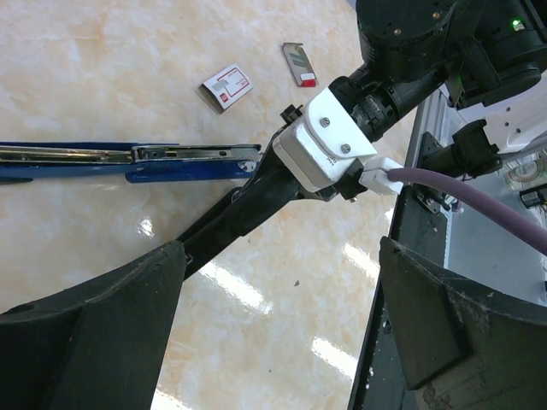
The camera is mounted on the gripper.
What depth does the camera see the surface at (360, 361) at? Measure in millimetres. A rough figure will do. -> Approx. 405 millimetres
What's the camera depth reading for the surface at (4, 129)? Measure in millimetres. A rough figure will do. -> Approx. 266 millimetres
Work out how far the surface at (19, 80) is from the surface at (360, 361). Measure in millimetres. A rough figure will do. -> Approx. 455 millimetres
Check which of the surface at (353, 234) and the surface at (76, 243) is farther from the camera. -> The surface at (353, 234)
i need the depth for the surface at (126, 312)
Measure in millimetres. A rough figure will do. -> Approx. 96 millimetres
